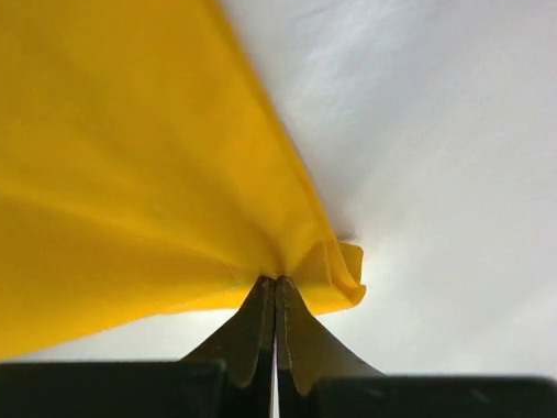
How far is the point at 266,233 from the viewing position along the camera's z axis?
14.6cm

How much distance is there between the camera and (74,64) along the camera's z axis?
10.6cm

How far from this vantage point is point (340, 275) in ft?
0.524

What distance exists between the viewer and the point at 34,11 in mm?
98

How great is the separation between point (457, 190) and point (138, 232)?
10.9 cm

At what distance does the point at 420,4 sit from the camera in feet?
0.331

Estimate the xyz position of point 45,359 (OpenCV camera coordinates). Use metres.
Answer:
(-0.109, 0.070, 0.195)

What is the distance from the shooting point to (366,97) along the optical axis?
117mm

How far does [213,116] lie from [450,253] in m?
0.111

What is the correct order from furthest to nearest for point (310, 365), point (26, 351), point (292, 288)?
point (26, 351) → point (292, 288) → point (310, 365)

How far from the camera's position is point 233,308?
0.602 feet

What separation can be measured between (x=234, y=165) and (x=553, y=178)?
0.109 metres

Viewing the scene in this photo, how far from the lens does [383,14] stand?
4.00 inches

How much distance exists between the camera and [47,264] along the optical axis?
148 mm

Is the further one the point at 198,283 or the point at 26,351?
the point at 26,351

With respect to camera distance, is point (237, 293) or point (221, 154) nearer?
point (221, 154)

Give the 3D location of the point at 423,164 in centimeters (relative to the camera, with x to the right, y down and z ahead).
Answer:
(4.6, -1.4, 13.6)

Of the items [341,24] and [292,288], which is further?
[292,288]

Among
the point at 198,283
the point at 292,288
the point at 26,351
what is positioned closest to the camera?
the point at 292,288

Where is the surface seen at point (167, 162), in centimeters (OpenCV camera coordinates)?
(-3.2, -1.4, 12.6)

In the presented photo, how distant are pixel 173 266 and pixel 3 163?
61mm

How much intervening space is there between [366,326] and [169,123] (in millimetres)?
140
